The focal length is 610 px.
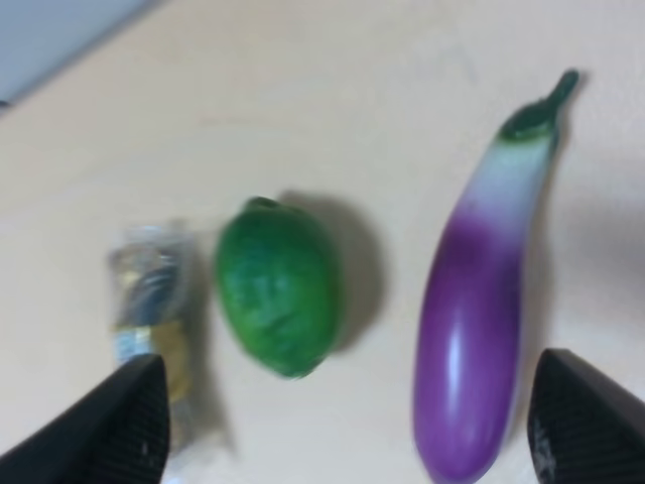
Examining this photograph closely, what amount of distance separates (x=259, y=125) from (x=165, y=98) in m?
0.05

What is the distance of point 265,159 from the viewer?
262 mm

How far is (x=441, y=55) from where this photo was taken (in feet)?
0.78

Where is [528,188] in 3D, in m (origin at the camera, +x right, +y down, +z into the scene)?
(0.068, -0.020, 0.209)

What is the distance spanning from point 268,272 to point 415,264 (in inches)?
2.57

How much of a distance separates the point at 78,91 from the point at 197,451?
0.18m

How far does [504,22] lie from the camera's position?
229 mm

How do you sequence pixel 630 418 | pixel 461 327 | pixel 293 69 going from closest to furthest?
pixel 630 418 → pixel 461 327 → pixel 293 69

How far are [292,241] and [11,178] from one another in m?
0.19

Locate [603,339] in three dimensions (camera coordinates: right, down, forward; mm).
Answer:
(99, 34, 222)

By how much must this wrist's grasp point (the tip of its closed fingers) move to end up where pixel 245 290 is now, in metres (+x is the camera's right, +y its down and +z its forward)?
(-0.032, -0.014, 0.092)

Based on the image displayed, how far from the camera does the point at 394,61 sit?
24.1 cm

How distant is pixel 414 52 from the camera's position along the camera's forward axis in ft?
0.79

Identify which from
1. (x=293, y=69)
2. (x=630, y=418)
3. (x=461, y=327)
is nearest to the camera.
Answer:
(x=630, y=418)

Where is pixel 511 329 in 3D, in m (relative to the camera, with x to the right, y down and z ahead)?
(0.060, 0.027, 0.201)

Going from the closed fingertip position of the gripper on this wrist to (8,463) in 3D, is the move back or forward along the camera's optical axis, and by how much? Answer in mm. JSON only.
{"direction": "back", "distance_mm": 40}

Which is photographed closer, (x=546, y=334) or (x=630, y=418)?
(x=630, y=418)

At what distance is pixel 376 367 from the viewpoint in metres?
0.26

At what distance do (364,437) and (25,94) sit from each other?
0.787ft

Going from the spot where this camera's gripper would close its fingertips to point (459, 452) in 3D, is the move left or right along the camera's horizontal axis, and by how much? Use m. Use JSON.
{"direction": "right", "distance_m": 0.039}

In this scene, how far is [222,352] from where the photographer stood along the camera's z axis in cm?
28.8

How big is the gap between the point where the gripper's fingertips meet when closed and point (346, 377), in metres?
0.14

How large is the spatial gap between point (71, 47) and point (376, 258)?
0.19m

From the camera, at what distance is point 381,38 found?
0.798 feet

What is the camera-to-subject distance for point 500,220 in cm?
20.5

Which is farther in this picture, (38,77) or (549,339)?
(38,77)

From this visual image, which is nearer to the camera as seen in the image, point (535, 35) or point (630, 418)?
point (630, 418)
